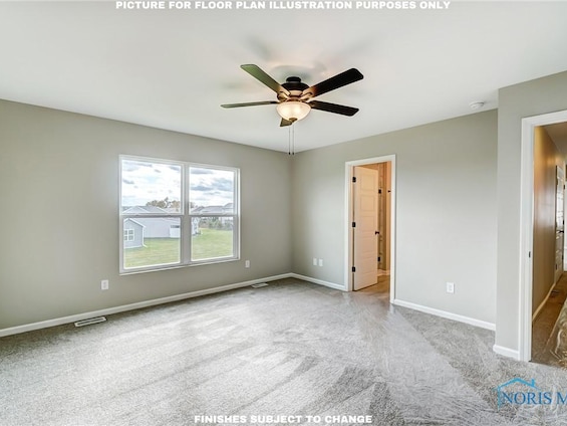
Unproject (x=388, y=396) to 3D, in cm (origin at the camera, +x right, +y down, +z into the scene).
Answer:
(75, 131, 203)

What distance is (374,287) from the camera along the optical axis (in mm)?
4968

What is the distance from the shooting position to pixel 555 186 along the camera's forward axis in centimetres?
445

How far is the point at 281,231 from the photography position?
5598mm

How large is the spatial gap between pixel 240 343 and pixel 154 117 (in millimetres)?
2844

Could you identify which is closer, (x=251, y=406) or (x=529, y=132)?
(x=251, y=406)

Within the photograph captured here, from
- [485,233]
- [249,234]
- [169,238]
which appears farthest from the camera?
[249,234]

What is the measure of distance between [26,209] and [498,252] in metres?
4.89

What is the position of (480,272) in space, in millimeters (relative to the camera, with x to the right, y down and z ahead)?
(2323, 706, 3353)

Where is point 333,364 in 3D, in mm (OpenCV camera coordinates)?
(435, 1311, 2460)

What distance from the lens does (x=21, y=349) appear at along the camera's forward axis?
270 centimetres

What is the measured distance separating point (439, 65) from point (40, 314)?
15.4 ft

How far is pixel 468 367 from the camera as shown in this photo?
2413mm

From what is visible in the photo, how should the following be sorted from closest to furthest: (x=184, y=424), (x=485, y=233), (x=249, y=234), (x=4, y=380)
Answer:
(x=184, y=424)
(x=4, y=380)
(x=485, y=233)
(x=249, y=234)

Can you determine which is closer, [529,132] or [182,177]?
[529,132]

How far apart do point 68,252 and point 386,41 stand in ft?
12.9

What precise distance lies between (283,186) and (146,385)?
405cm

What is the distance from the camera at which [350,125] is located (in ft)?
12.7

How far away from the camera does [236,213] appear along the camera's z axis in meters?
4.99

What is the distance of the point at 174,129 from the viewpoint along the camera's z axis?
406 centimetres

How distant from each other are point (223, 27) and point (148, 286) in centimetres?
344

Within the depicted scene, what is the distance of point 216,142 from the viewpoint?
4.65m

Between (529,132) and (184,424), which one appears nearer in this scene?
(184,424)
